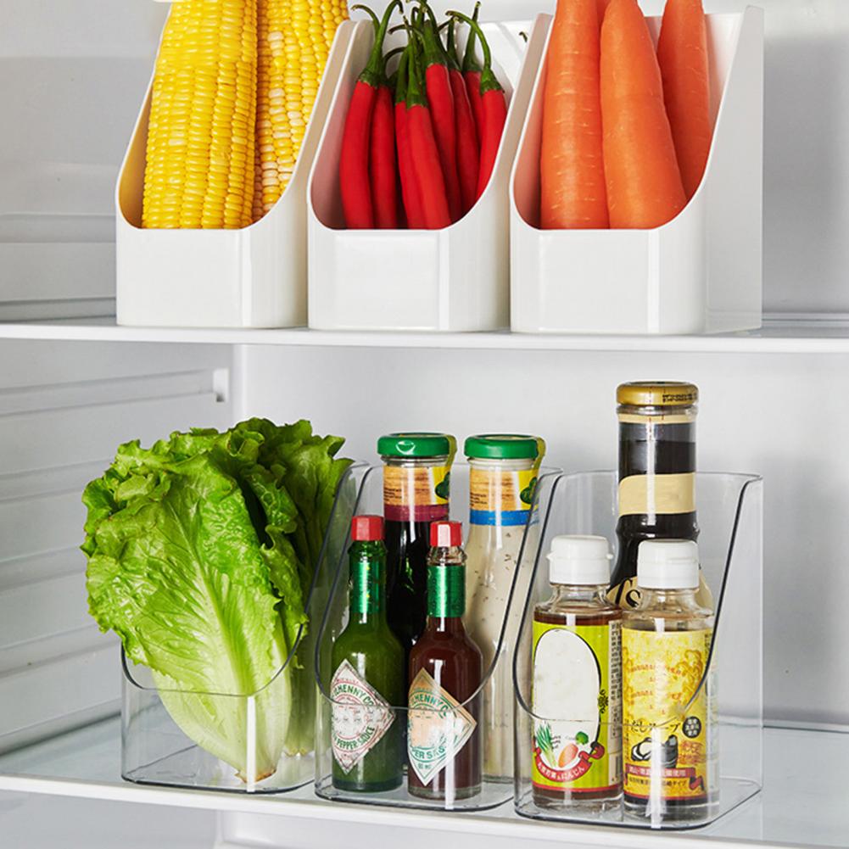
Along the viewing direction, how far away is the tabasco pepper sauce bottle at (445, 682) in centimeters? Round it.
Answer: 116 centimeters
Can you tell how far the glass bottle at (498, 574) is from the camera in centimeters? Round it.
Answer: 119 centimeters
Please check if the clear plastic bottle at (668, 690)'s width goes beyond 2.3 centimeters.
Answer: Yep
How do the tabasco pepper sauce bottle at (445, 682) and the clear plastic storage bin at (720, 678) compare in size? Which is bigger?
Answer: The clear plastic storage bin
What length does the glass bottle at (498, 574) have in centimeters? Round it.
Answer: 18 centimeters
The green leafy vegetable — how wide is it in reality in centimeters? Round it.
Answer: 12 centimeters
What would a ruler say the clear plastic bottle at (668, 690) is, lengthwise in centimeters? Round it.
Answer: 14 centimeters
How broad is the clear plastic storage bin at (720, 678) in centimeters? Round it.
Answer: 12 centimeters
